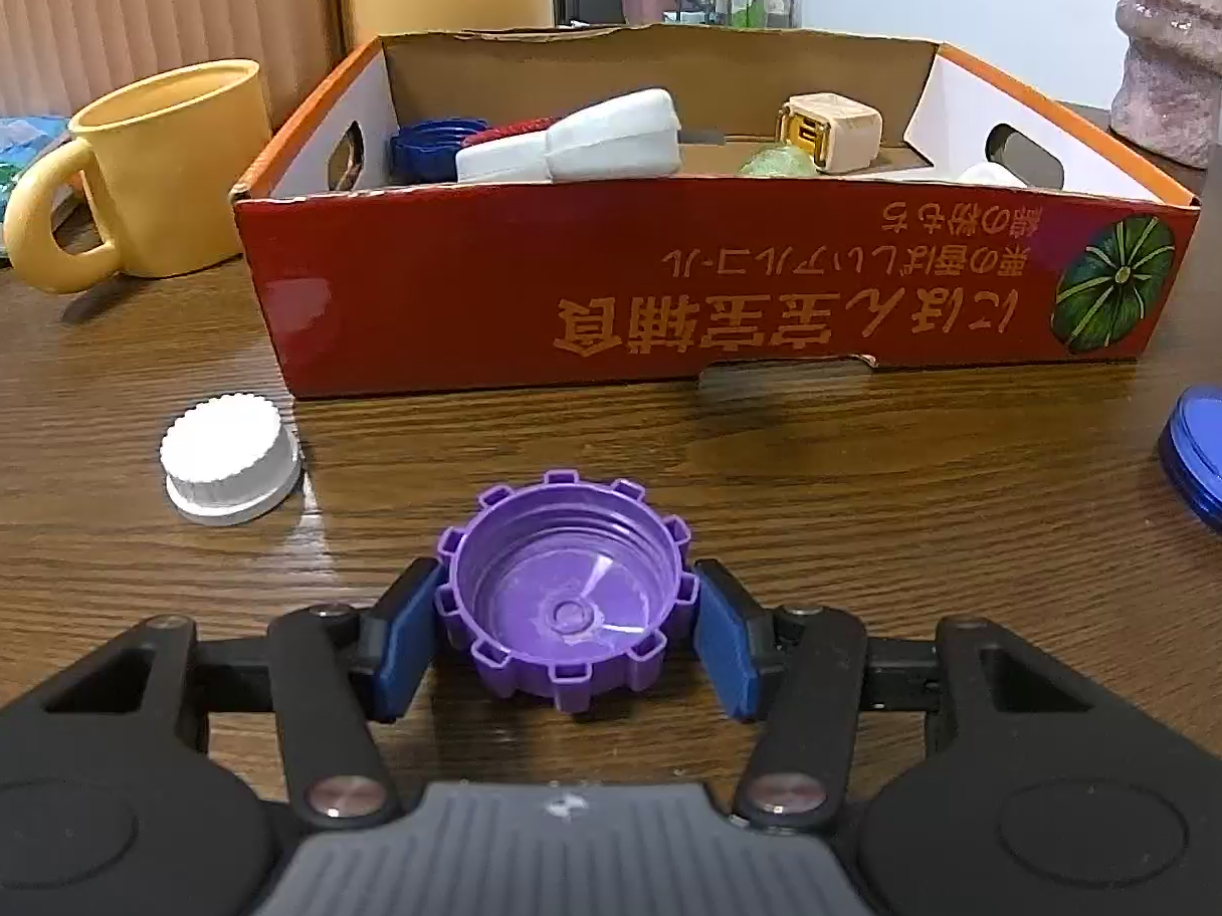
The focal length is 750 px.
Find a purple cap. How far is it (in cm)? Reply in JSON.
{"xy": [570, 591], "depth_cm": 15.3}
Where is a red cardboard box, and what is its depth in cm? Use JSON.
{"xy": [385, 286], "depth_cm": 20.3}
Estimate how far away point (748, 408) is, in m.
0.223
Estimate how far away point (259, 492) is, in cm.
19.0
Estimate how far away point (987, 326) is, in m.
0.224
